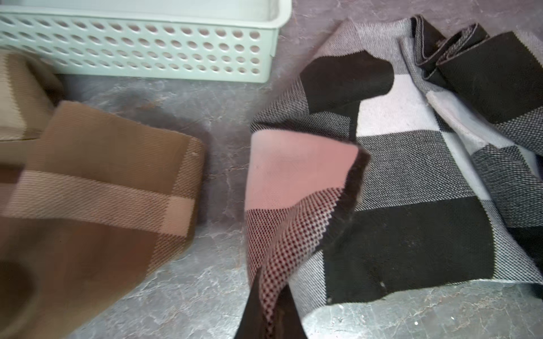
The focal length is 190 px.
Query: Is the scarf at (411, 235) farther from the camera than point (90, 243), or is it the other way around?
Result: scarf at (411, 235)
